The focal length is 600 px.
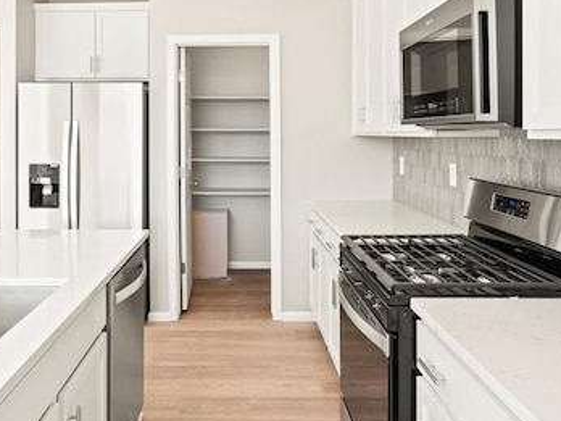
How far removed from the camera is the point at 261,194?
5.88 metres

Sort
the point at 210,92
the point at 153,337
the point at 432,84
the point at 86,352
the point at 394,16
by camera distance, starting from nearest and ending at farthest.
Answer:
the point at 86,352
the point at 432,84
the point at 394,16
the point at 153,337
the point at 210,92

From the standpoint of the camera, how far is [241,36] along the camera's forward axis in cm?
418

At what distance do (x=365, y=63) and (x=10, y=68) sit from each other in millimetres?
2558

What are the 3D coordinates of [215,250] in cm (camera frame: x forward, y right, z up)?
(569, -63, -37)

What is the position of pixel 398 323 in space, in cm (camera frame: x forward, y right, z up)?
(173, 33, -31)

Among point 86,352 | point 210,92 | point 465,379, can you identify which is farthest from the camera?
point 210,92

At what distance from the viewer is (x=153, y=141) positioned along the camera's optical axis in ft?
14.0

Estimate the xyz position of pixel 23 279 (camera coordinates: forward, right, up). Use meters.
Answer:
(1.84, -0.81, -0.22)

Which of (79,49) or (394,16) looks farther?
(79,49)

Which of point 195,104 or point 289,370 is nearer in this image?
point 289,370

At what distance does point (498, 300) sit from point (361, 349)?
53 centimetres

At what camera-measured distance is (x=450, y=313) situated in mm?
1581

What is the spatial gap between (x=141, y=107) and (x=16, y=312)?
248 cm

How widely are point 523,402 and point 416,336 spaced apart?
62 cm

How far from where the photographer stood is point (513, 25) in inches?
67.8

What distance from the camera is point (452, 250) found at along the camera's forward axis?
237 centimetres

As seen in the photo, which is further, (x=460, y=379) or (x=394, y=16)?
(x=394, y=16)

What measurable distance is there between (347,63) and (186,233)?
1745 mm

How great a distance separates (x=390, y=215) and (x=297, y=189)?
38.3 inches

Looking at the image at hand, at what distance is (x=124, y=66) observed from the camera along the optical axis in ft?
14.9

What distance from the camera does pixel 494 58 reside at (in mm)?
1742

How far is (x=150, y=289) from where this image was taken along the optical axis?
4385 millimetres
